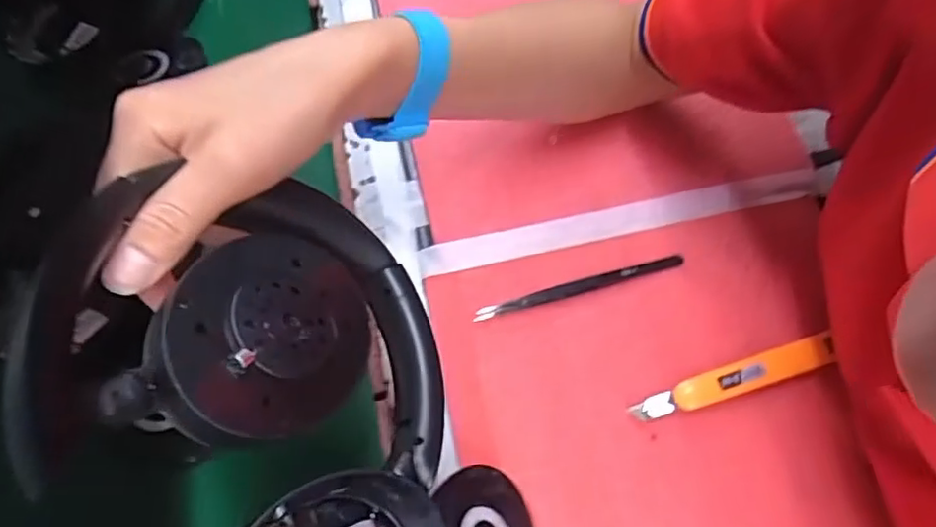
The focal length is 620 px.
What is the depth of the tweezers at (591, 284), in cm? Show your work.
Edges: (475, 316), (683, 259)
Actual span across the line of sight ≈ 13.2 cm
Apparent span = √((683 − 475)² + (316 − 259)²) = 216 px
Distance from the camera = focal length × actual span ÷ apparent span = 620 × 13.2 ÷ 216 = 37.9 cm
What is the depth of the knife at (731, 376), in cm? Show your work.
Edges: (630, 414), (833, 346)
Actual span across the line of sight ≈ 12.3 cm
Apparent span = √((833 − 630)² + (414 − 346)²) = 214 px
Distance from the camera = focal length × actual span ÷ apparent span = 620 × 12.3 ÷ 214 = 35.6 cm
